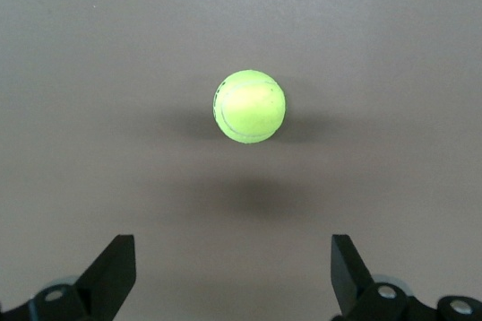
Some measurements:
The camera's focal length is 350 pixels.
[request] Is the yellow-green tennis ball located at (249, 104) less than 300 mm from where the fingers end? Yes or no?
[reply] Yes.
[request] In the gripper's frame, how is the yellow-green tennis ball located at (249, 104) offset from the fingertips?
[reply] 5 mm right, 55 mm up, 142 mm forward.
